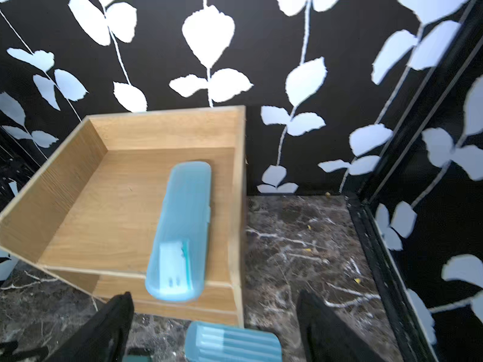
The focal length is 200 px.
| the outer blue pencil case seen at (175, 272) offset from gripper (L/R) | Left by 4.6 centimeters. |
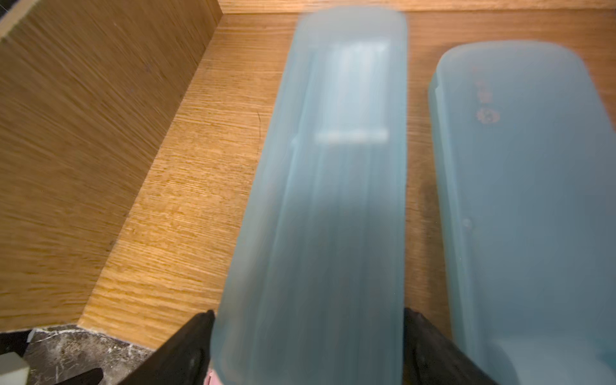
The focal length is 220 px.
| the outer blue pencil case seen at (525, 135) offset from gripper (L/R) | Right by 11.2 centimeters. |
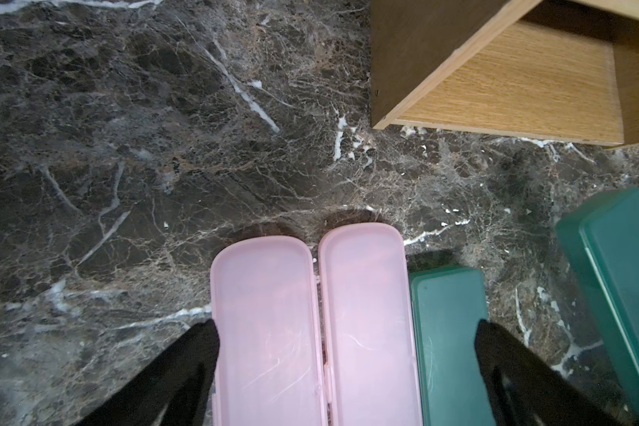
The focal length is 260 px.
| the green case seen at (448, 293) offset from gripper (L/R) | Right by 8.3 centimeters. |
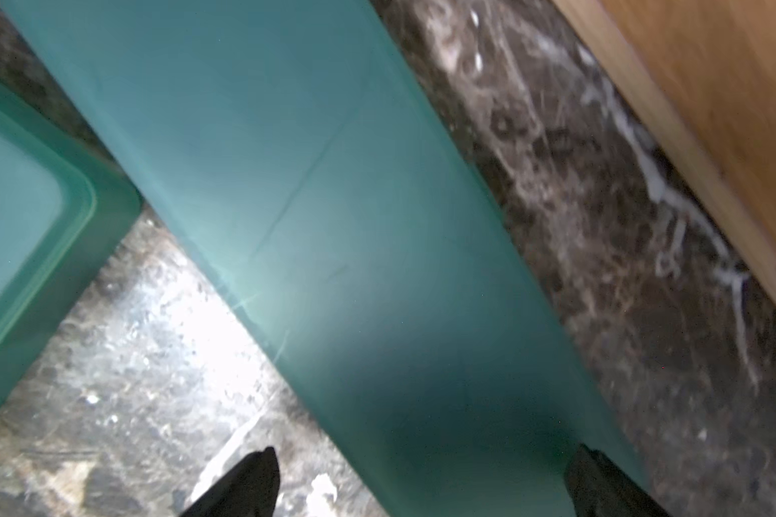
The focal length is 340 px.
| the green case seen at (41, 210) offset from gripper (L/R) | Left by 9.2 centimeters. |
